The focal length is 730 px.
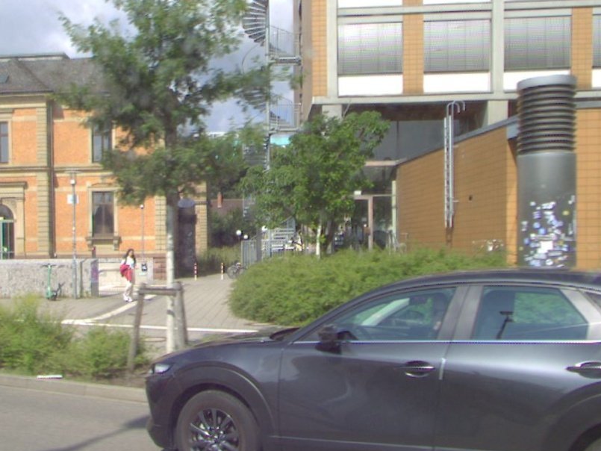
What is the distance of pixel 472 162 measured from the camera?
25.3m

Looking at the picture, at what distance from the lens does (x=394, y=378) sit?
465cm

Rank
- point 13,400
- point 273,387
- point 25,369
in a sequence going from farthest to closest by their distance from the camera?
point 25,369 → point 13,400 → point 273,387

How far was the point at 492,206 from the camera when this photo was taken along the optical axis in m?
23.7

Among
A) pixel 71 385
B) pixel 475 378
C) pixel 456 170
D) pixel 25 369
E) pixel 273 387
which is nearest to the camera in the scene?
pixel 475 378

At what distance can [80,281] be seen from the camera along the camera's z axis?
24.3 metres

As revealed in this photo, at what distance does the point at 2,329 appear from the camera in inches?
397

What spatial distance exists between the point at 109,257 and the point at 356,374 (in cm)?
3242

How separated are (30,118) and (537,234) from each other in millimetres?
36006

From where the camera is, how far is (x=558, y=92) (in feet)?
43.4

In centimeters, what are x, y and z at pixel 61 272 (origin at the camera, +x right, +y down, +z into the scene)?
(-824, 154, 2440)

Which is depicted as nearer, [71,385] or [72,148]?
[71,385]

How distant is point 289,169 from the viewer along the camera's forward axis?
92.4ft

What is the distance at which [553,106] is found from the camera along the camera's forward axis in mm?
13258

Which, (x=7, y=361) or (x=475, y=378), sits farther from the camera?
(x=7, y=361)

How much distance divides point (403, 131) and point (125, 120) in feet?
94.7

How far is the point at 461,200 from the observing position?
2611 centimetres

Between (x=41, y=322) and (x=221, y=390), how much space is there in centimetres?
625

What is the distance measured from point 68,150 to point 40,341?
115ft

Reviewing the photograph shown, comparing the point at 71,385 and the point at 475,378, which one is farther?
the point at 71,385

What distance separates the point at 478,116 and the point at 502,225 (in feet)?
38.6

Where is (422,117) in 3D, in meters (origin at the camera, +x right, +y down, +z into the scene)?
(5.25, -4.54, 33.97)

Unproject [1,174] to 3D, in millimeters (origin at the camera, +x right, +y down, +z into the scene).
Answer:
(-17848, -2995, 42080)
